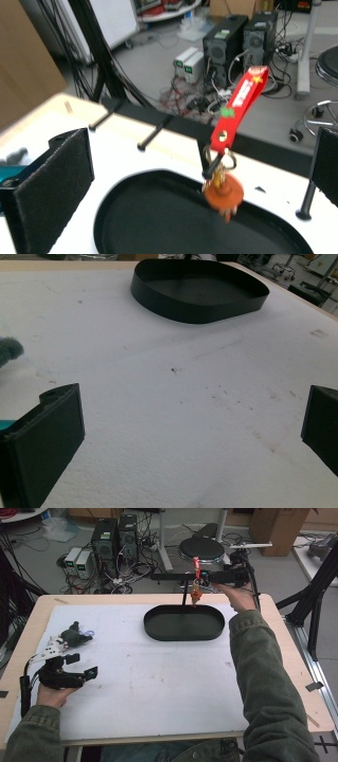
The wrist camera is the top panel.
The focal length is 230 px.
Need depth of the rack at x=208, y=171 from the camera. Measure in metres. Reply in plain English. Depth: 0.17 m.
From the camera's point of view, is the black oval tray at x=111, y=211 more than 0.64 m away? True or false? false
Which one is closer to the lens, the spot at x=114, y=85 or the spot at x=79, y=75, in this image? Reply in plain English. The spot at x=79, y=75.
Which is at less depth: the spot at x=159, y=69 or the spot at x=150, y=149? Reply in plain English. It's the spot at x=150, y=149.
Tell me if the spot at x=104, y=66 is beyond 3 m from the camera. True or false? false
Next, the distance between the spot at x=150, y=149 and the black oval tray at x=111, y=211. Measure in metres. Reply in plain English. The distance is about 0.13 m.
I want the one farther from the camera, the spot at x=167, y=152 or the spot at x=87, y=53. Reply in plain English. I think the spot at x=87, y=53.
